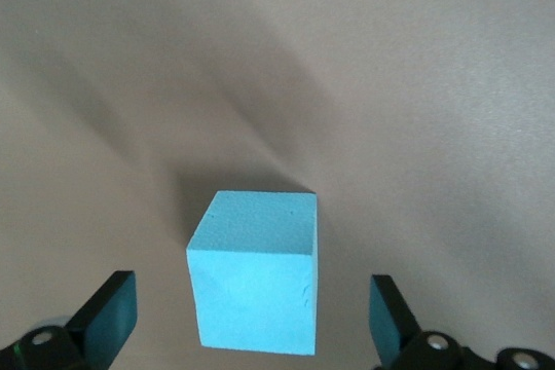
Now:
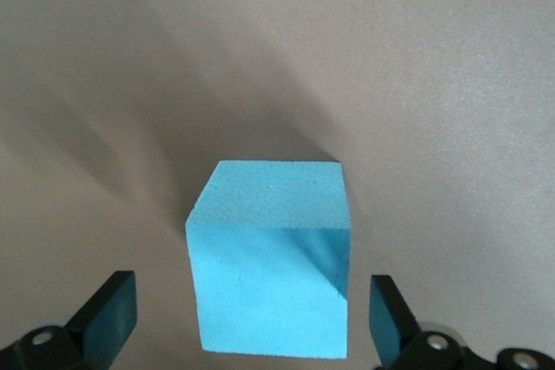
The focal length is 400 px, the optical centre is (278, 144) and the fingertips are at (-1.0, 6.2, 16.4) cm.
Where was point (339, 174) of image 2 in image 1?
[313, 205]
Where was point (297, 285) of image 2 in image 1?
[273, 297]
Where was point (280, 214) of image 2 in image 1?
[259, 241]
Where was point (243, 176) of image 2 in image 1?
[235, 206]
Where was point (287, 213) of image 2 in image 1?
[265, 240]
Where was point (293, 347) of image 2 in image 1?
[272, 345]
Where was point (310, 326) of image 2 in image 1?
[285, 329]
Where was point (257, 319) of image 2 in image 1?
[243, 323]
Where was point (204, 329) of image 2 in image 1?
[202, 330]
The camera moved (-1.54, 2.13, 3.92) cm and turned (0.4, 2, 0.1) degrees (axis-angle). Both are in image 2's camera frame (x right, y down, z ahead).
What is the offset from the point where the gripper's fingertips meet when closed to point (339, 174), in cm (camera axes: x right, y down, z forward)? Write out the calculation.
Match in image 1: (313, 205)
Lens distortion: small
With the camera's turn undone = (313, 205) rotated by (-0.4, -2, -0.1) degrees = (299, 208)
Disparity in x = 299 - 339 = -40 px
Pixels from centre = 299 - 278 = 21 px
Depth = (focal length × move right - pixels from centre × move ahead) / disparity = (400 × (-1.54) - 21 × 3.92) / (-40) = (-616 - 82.32) / (-40) = -698.32 / (-40) = 17.5 cm
Right of the camera = (x - centre x) × depth / focal length = (339 - 278) × 17.5 / 400 = 2.7 cm
Down from the camera = (y - centre y) × depth / focal length = (174 - 144) × 17.5 / 400 = 1.3 cm
From the fingertips = (right, down, depth) - fingertips = (2.7, 1.3, 17.5) - (-1.0, 6.2, 16.4) = (3.7, -4.9, 1.1) cm
Would the fingertips close on that exact spot? no
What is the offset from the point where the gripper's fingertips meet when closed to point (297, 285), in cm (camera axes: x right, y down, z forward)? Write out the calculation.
Match in image 1: (273, 297)
Lens distortion: small
With the camera's turn undone = (273, 297) rotated by (-0.4, -2, -0.1) degrees = (259, 300)
Disparity in x = 259 - 297 = -38 px
Pixels from centre = 259 - 278 = -19 px
Depth = (focal length × move right - pixels from centre × move ahead) / disparity = (400 × (-1.54) - (-19) × 3.92) / (-38) = (-616 - (-74.48)) / (-38) = -541.52 / (-38) = 14.3 cm
Right of the camera = (x - centre x) × depth / focal length = (297 - 278) × 14.3 / 400 = 0.7 cm
Down from the camera = (y - centre y) × depth / focal length = (285 - 144) × 14.3 / 400 = 5.0 cm
From the fingertips = (right, down, depth) - fingertips = (0.7, 5.0, 14.3) - (-1.0, 6.2, 16.4) = (1.7, -1.2, -2.1) cm
Would the fingertips close on that exact spot? maybe
